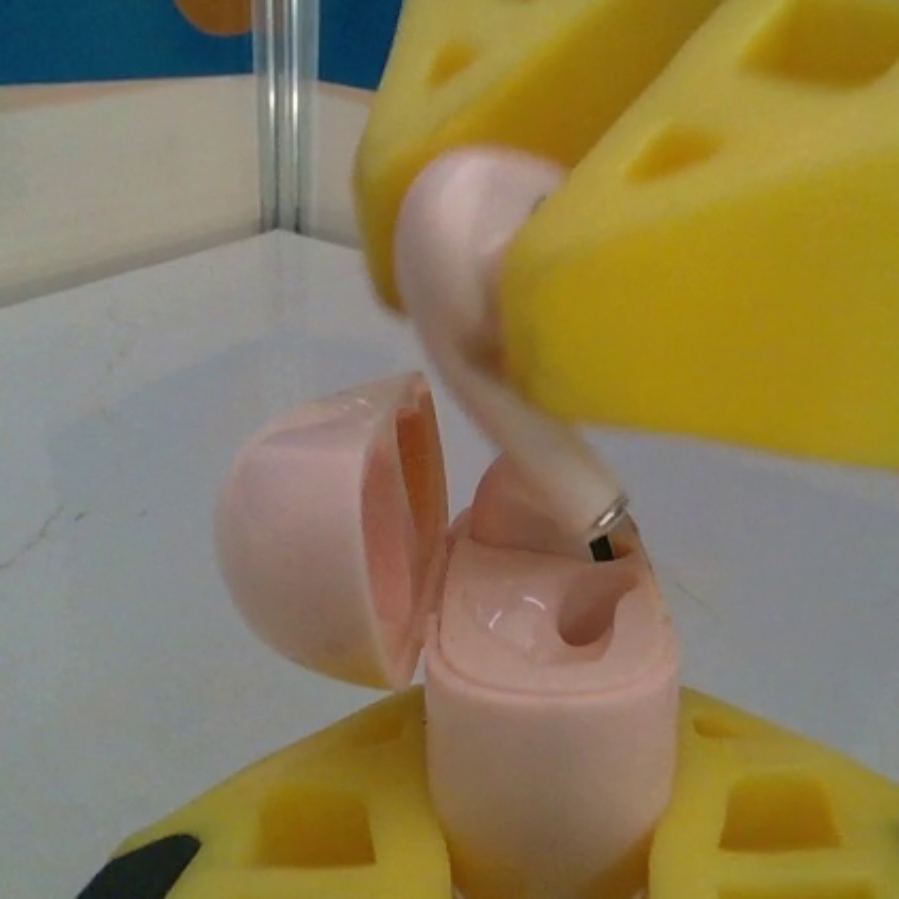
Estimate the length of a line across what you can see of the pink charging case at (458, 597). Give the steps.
True span ≈ 4.4 cm
Endpoints: (308, 407), (649, 839)
Span in pixels = √((649 − 308)² + (839 − 407)²) = 550 px
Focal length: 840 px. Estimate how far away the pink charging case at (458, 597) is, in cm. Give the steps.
Depth = focal length × true span / span in pixels = 840 × 4.4 / 550 = 6.7 cm
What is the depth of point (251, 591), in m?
0.064
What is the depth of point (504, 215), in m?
0.060
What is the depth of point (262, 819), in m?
0.065
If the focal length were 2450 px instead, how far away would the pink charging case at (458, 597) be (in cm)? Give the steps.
Depth = focal length × true span / span in pixels = 2450 × 4.4 / 550 = 19.6 cm
